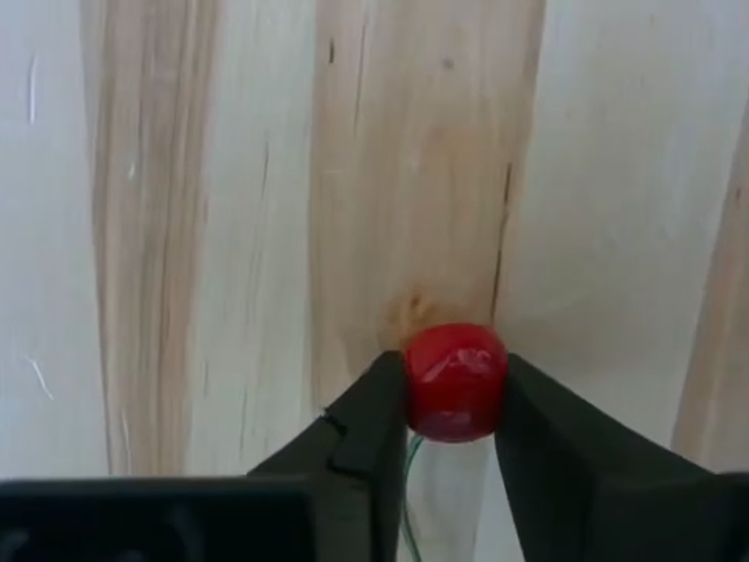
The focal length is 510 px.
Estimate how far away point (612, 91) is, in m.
0.10
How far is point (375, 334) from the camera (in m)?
0.11
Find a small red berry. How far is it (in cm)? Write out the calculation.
Location: (456, 353)
Endpoints: (455, 323), (455, 442)
Size in the image = 442 − 323 = 119 px
Real size ≈ 2.3 cm
Depth = focal length × real size ÷ size in the image = 510 × 2.3 ÷ 119 = 9.9 cm
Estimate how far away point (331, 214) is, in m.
0.10
